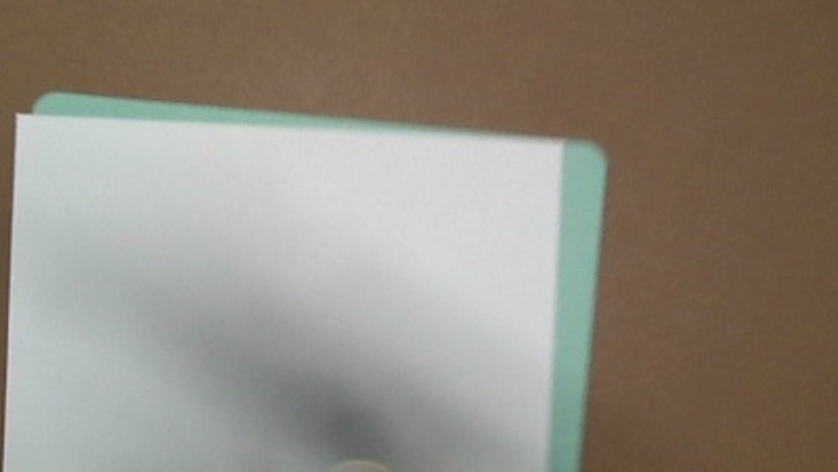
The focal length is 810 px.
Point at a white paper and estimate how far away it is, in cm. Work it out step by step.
Location: (254, 305)
Edge pixels: (9, 380), (549, 400)
Apparent size = √((549 - 9)² + (400 - 380)²) = 540 px
True size ≈ 20.9 cm
Depth = focal length · true size / apparent size = 810 · 20.9 / 540 = 31.4 cm
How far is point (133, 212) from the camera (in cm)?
31.0
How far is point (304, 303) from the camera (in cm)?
31.4
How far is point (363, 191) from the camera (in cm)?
31.5
